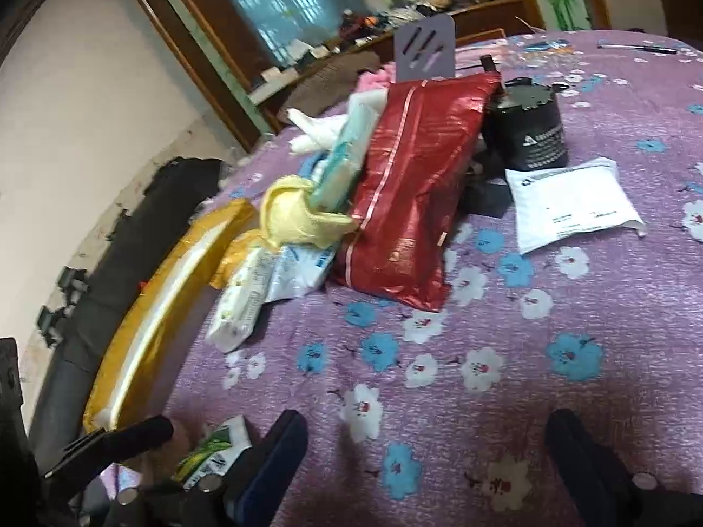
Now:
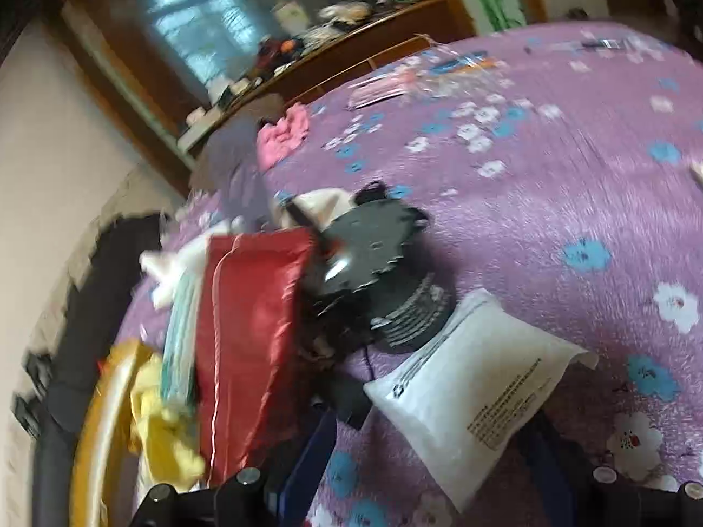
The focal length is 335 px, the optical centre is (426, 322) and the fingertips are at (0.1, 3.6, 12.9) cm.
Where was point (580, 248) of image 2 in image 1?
[647, 142]
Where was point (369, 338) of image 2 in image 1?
[512, 161]
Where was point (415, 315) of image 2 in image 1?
[550, 144]
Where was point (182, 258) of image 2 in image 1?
[357, 97]
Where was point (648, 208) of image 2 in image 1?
[690, 129]
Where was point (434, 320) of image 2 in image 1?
[560, 156]
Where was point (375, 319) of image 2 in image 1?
[527, 137]
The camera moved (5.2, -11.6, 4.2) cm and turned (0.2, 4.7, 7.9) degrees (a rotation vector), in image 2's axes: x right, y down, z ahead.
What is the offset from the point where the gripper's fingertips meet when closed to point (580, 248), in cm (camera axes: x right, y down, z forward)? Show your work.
Same point in image 1: (647, 142)
Lens distortion: too large to triangulate
Depth by eye ≈ 15.0 cm
Right of the camera ≈ 7.6 cm
Down from the camera ≈ -3.7 cm
From the fingertips = (right, down, depth) − fingertips = (7.6, -3.7, 15.0) − (0.1, 3.6, 12.9) = (7.5, -7.3, 2.1) cm
Would the fingertips close on that exact spot? no
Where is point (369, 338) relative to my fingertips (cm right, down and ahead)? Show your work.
Same point in image 1: (512, 161)
Lens distortion: too large to triangulate
Depth by eye ≈ 16.0 cm
Right of the camera = (x − centre x) × depth / focal length = (369 − 426) × 16.0 / 335 = -2.7 cm
Down from the camera = (y − centre y) × depth / focal length = (338 − 322) × 16.0 / 335 = 0.8 cm
From the fingertips = (right, down, depth) − fingertips = (-2.7, 0.8, 16.0) − (0.1, 3.6, 12.9) = (-2.8, -2.8, 3.1) cm
Would the fingertips close on that exact spot? no
